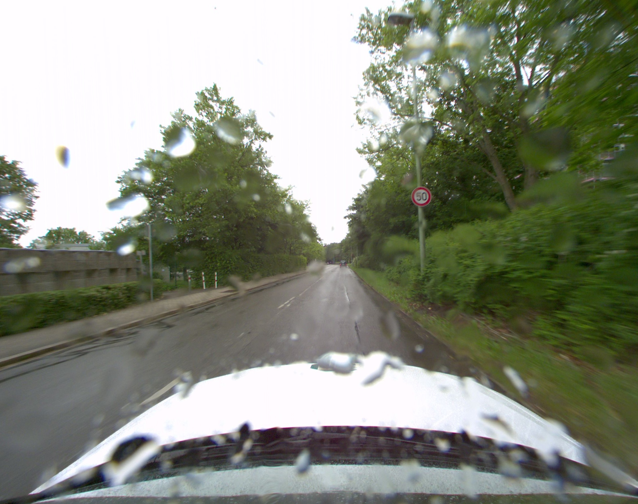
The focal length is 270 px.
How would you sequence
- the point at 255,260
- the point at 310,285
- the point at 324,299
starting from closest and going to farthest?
1. the point at 324,299
2. the point at 310,285
3. the point at 255,260

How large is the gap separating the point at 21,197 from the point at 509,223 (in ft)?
116

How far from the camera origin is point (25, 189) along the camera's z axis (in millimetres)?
24581

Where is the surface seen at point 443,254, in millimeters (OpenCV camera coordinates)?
(3455, 75, 7494)

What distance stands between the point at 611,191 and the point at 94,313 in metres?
12.5

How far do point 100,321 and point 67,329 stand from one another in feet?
2.51

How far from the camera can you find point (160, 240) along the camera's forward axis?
20523mm

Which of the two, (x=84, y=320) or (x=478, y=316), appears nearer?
(x=478, y=316)

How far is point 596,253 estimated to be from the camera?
293 centimetres

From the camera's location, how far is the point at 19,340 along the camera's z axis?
609 cm

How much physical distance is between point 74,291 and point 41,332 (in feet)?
6.07

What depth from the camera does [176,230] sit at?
62.2 ft

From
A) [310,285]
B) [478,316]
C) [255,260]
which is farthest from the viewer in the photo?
[255,260]

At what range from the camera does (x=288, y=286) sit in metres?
17.2

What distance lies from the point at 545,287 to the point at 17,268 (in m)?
12.0

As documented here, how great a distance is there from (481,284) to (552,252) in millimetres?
1482

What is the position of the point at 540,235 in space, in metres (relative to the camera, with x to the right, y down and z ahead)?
(3.30, -0.24, 3.97)

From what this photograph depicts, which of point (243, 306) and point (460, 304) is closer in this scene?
point (460, 304)

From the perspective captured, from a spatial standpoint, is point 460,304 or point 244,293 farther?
point 244,293

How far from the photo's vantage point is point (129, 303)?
10.2m

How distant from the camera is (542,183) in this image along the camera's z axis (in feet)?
51.8

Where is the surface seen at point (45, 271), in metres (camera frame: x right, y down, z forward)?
(-8.11, 0.57, 8.47)

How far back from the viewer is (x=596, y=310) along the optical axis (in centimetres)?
316
